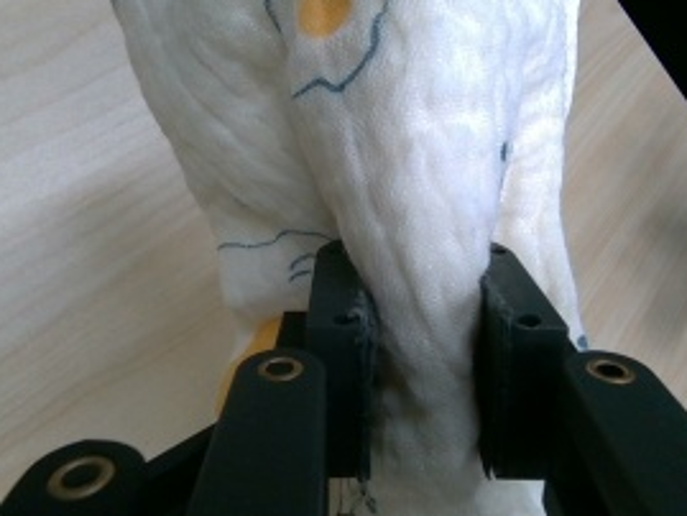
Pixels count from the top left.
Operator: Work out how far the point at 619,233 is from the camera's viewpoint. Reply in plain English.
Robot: From the viewpoint of this photo, the point at 619,233 is 32.1 cm away.
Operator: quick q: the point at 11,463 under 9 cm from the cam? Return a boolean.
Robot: False
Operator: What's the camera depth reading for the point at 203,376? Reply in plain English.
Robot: The distance from the camera to the point at 203,376 comes out to 19.7 cm.
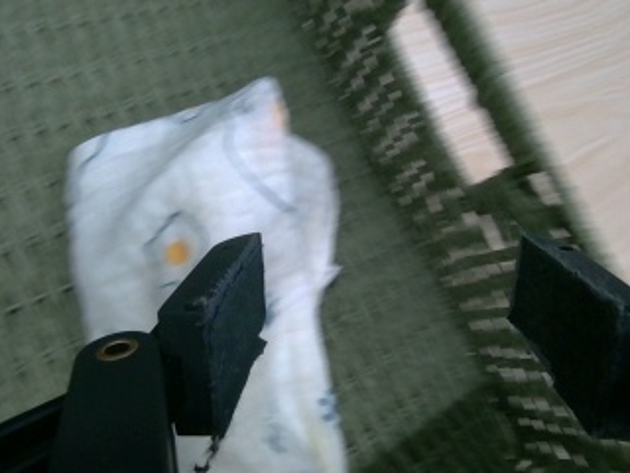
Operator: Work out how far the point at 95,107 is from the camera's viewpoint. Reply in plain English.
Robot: From the viewpoint of this photo, the point at 95,107 is 22.2 cm away.
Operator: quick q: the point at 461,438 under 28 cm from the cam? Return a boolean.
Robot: True
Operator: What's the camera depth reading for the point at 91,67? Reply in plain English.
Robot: The distance from the camera to the point at 91,67 comes out to 22.6 cm.
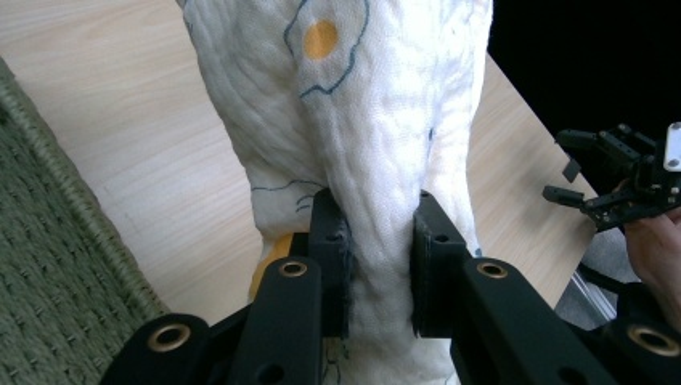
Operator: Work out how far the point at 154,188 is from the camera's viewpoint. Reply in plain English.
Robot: From the viewpoint of this photo, the point at 154,188 is 27.1 cm away.
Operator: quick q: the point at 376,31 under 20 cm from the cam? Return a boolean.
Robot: True
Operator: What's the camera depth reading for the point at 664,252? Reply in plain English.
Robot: The distance from the camera to the point at 664,252 comes out to 41.3 cm.
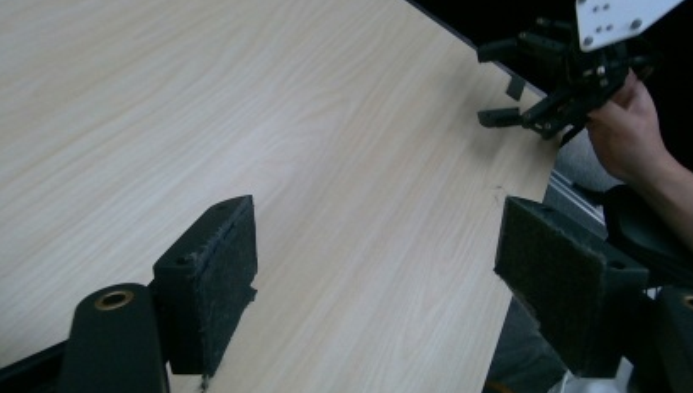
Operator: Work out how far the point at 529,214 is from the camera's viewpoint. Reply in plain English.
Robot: From the viewpoint of this photo, the point at 529,214 is 8.7 cm away.
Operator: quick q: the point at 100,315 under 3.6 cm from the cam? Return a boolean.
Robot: False
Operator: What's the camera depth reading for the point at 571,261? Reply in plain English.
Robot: The distance from the camera to the point at 571,261 comes out to 7.4 cm.
